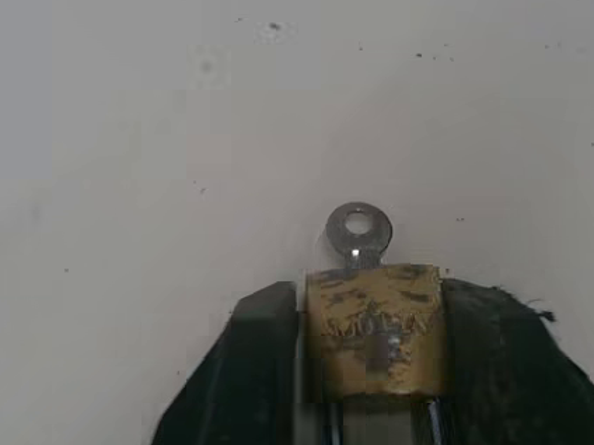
the surface at (259, 265) distance to camera (centimetres): 11
straight-line distance the surface at (229, 377) to the small key at (356, 228) (centimetres): 5
the brass padlock depth from viewpoint (centimetres): 8
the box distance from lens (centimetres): can't see any box
